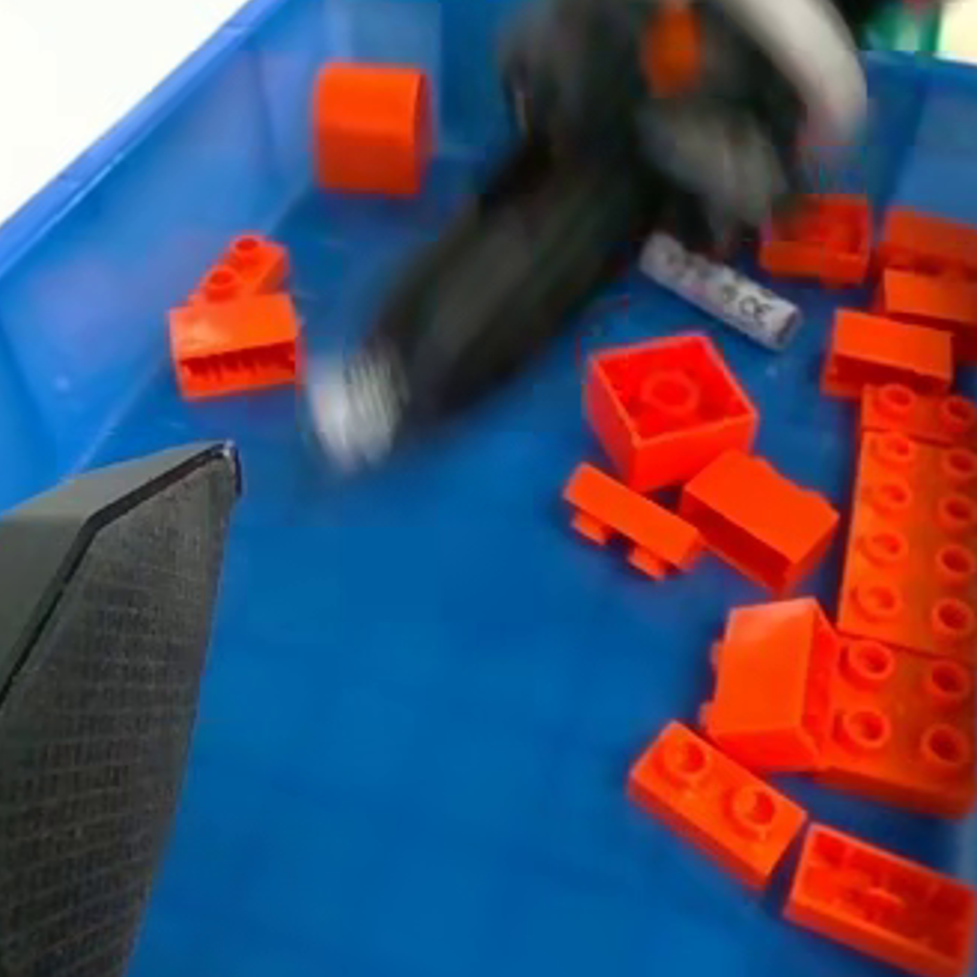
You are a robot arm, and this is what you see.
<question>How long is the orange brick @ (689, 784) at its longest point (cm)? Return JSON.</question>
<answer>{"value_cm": 3.0}</answer>
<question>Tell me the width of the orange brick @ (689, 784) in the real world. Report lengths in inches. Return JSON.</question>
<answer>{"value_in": 0.6}</answer>
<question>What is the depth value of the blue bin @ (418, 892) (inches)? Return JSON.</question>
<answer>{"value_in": 8.4}</answer>
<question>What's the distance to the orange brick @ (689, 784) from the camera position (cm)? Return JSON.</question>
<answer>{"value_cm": 21.6}</answer>
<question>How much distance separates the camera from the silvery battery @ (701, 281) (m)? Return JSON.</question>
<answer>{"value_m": 0.326}</answer>
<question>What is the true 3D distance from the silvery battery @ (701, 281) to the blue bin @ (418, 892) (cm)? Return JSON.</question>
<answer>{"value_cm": 18.0}</answer>
